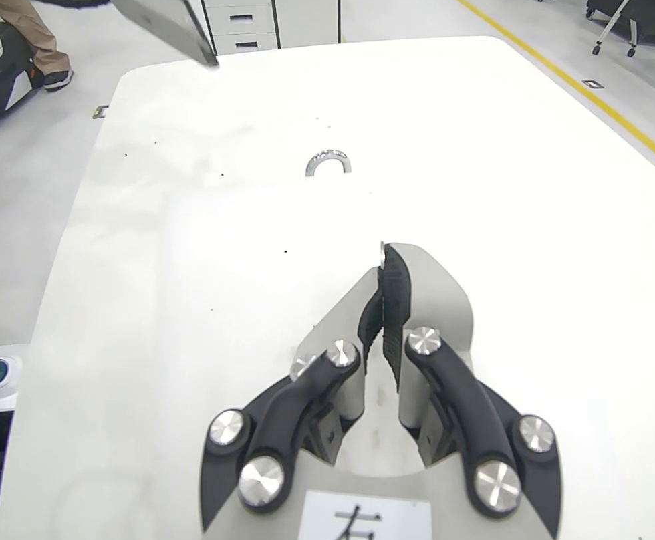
(1) Estimate the real-world distance between the point at [618, 326] and the point at [53, 200]. (in m) Reply in plain English.
Solution: Best guess: 1.82 metres.
(2) is the point at [336, 118] closer than 0.6 metres to the camera
(Y/N)
Solution: Y
(3) Of the two, the point at [53, 200] and the point at [618, 326], which one is farther back? Reply in plain English.
Solution: the point at [53, 200]
(4) Find the depth of the point at [571, 413]. (in m) Reply in plain English.
Solution: 0.17 metres or so.
(5) Does the point at [644, 482] lie farther from the camera than the point at [329, 323]? (Y/N)
Solution: Y
(6) Need depth of the point at [291, 111] from the camera. (in m) Reply in plain English.
Solution: It's about 0.39 metres away.
